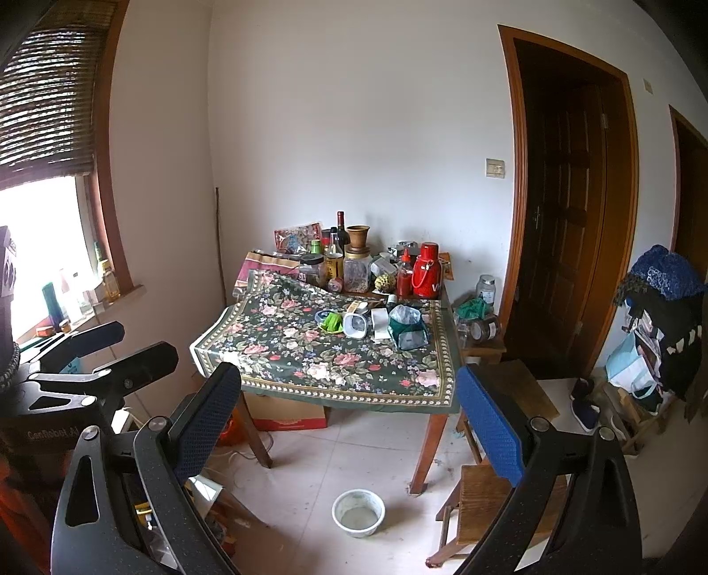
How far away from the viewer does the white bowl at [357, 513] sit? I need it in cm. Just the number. 81.2
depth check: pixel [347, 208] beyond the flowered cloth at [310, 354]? yes
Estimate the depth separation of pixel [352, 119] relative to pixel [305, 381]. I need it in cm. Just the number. 38.3
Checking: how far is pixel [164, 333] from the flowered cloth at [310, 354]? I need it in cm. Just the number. 82.2
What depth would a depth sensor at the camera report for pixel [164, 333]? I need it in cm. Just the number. 104.4
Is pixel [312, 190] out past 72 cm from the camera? yes
